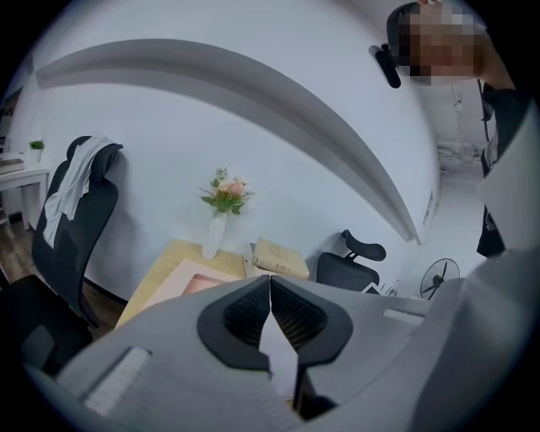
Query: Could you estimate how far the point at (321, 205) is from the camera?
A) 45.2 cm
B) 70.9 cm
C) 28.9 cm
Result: B)
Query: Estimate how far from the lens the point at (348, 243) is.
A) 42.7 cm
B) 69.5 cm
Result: B)
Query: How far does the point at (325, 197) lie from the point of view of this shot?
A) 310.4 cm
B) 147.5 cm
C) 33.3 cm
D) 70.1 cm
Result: D)
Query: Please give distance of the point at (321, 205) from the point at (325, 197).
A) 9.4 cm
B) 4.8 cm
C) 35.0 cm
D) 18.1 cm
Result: B)
